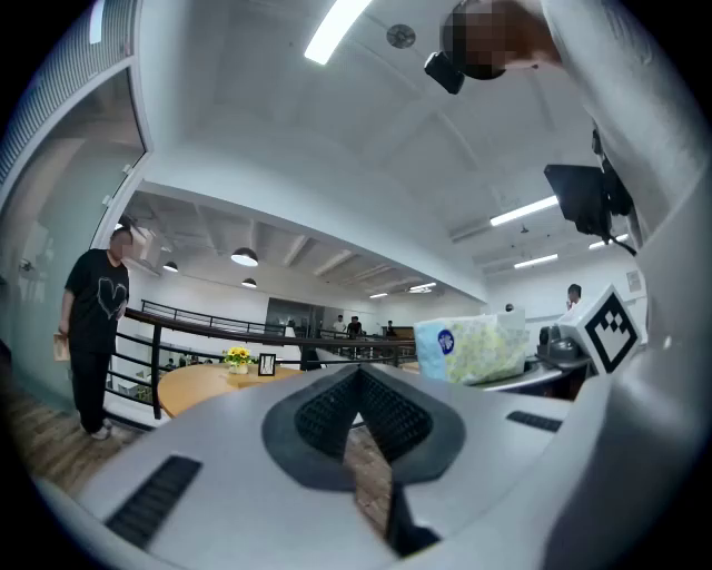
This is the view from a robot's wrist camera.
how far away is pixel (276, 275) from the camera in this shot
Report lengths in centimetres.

565.9 centimetres

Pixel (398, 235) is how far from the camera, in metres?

2.425 metres

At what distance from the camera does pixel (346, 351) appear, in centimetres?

514.5 centimetres

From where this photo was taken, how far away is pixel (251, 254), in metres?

2.568 metres

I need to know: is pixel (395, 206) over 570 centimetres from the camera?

no

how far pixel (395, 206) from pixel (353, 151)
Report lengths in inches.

42.9 inches

